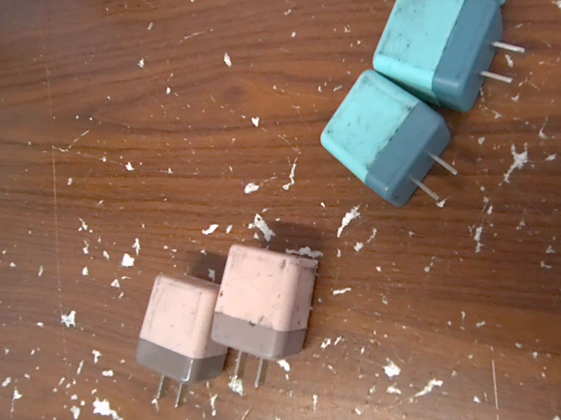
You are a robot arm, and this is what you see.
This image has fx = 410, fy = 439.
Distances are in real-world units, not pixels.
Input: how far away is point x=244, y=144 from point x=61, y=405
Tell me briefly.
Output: About 20.2 cm.
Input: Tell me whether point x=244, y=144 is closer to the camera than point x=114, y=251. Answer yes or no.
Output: Yes
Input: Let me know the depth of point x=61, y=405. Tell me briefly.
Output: Depth: 29.3 cm.
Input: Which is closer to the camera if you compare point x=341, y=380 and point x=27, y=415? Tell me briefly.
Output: The nearer one is point x=341, y=380.
